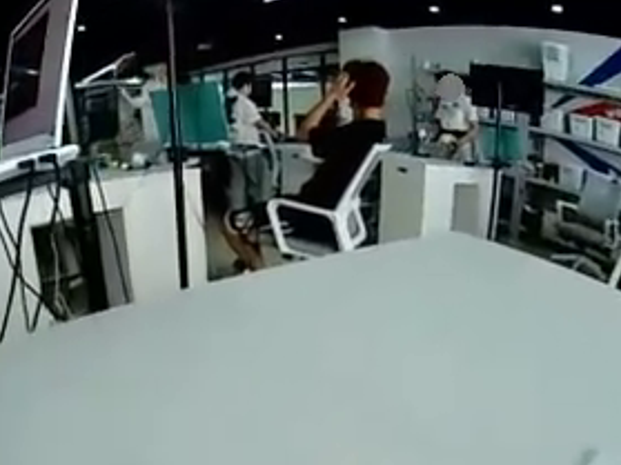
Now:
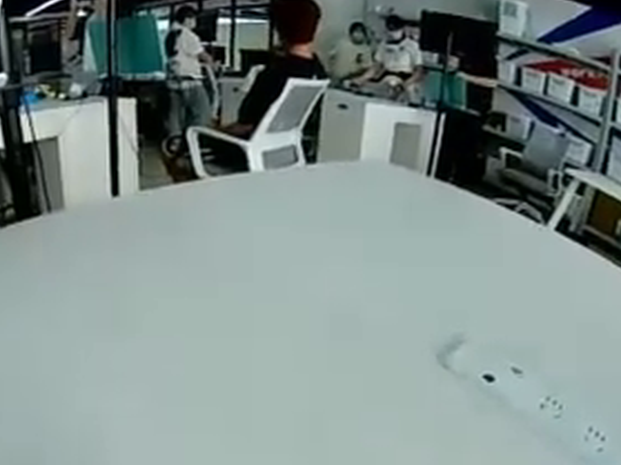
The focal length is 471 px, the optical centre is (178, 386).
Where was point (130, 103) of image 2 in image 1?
[194, 173]
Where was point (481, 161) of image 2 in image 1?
[538, 216]
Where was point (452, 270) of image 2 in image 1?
[562, 363]
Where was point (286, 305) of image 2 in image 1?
[409, 426]
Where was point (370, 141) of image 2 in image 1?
[431, 204]
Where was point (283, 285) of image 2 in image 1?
[402, 399]
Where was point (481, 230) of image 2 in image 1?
[576, 308]
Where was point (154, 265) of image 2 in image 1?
[255, 374]
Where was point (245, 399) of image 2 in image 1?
out of view
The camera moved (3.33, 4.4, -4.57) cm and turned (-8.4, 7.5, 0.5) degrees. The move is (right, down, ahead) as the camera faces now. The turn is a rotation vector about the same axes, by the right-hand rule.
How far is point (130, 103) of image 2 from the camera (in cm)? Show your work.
Match in image 1: (194, 173)
Lens distortion: too large to triangulate
Depth by eye ≈ 175.0 cm
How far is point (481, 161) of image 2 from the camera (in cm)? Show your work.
Match in image 1: (538, 216)
Lens distortion: too large to triangulate
Depth by eye ≈ 360.8 cm
